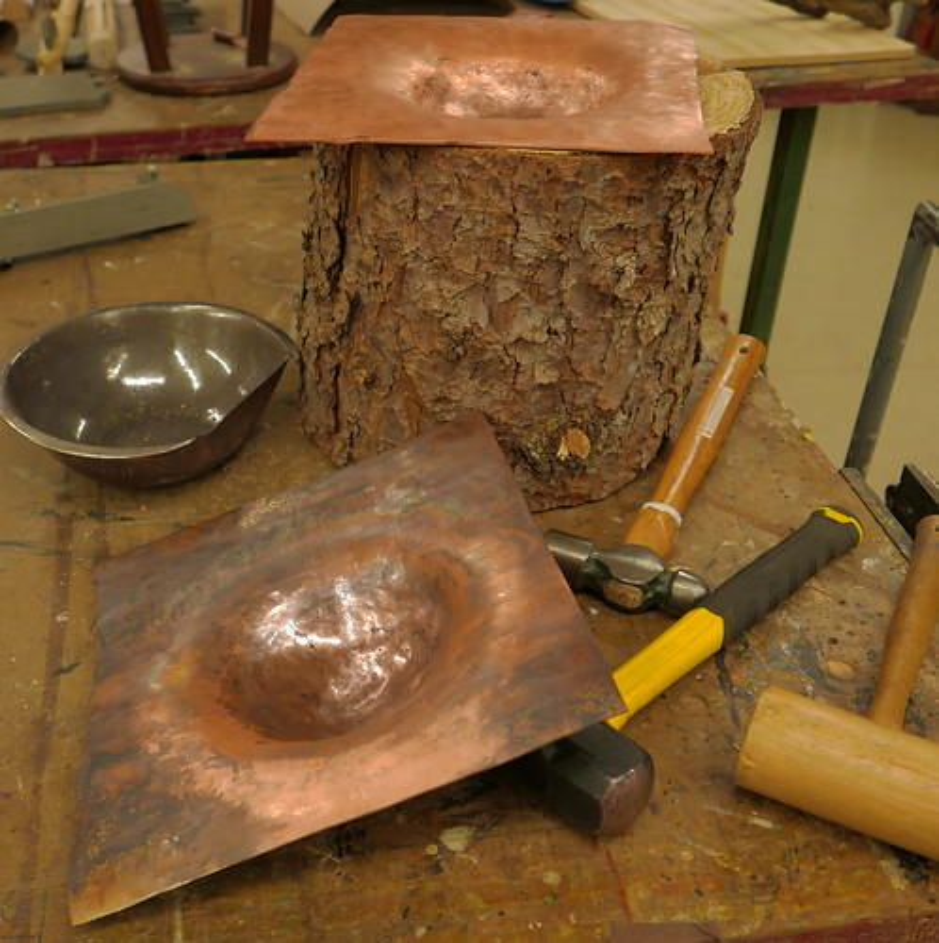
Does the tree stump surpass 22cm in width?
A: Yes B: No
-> A
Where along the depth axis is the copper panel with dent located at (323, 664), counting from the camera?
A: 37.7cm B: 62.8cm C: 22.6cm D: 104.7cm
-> D
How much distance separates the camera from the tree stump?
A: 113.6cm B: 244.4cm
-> A
